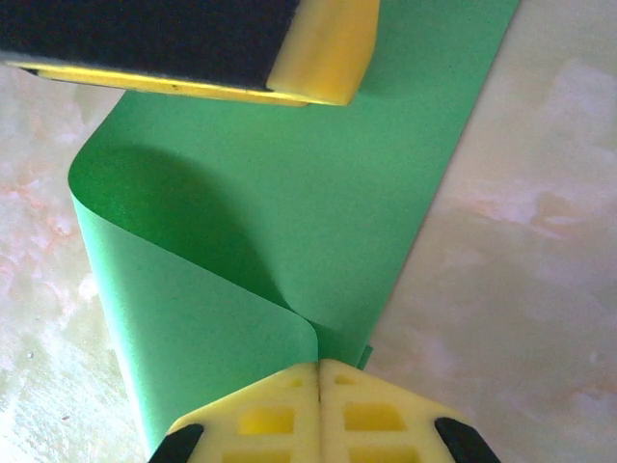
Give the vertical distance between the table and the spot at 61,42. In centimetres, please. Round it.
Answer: 7 centimeters.
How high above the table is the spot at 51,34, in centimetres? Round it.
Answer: 7 centimeters.
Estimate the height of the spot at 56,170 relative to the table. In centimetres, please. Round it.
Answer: 0 centimeters.
